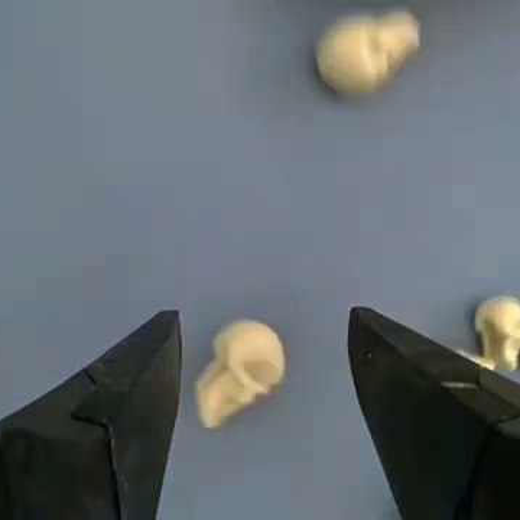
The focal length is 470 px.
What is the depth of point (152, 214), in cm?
14.9
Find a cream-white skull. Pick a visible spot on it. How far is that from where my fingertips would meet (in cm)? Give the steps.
Where the fingertips would meet: pixel (263, 338), depth: about 10.9 cm
Cream-white skull: pixel (244, 370), depth: about 14.3 cm
Forward = object depth - fingertip depth = 14.3 - 10.9 = 3.4 cm
Right of the fingertips: about -0.2 cm
Down from the fingertips: about 1.6 cm
Straight-line distance = sqrt(forward^2 + right^2 + down^2) = sqrt(3.4^2 + (-0.2)^2 + 1.6^2) = 3.8 cm
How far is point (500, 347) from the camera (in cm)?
15.7
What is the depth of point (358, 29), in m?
0.144
